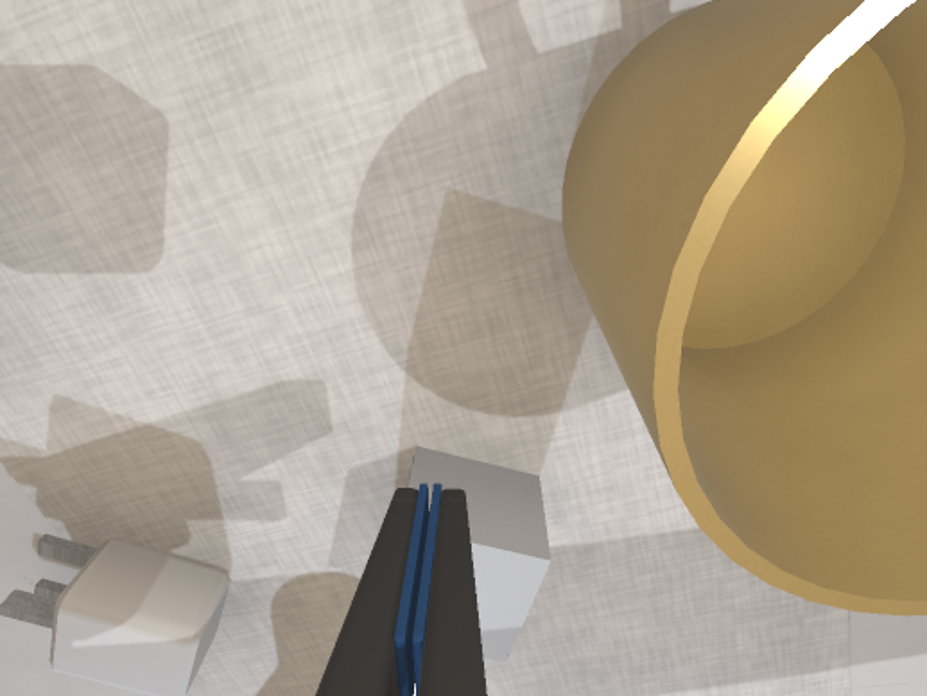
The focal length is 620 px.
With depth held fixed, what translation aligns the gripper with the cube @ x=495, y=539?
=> Move the gripper 0.013 metres right and 0.040 metres down.
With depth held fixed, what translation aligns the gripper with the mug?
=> Move the gripper 0.107 metres right and 0.020 metres up.
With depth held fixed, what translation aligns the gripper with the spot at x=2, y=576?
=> Move the gripper 0.171 metres left and 0.092 metres down.
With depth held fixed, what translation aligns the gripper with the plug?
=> Move the gripper 0.104 metres left and 0.077 metres down.
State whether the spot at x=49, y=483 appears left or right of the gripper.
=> The answer is left.
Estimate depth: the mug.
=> Approximately 0.173 metres.
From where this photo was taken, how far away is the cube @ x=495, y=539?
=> Approximately 0.173 metres.
